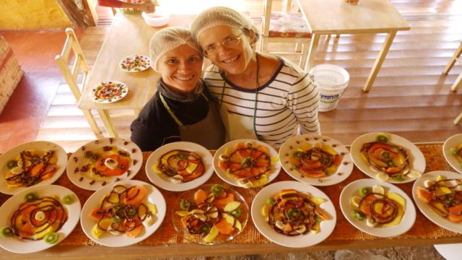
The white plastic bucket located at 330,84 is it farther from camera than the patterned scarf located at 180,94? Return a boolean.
True
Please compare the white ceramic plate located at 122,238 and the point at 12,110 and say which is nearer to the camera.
The white ceramic plate located at 122,238.
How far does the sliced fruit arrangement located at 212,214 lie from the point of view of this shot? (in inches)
47.8 in.
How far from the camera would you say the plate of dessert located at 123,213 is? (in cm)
122.1 cm.
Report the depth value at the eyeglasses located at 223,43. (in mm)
1346 mm.
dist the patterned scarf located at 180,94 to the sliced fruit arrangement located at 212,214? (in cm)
44.7 cm.
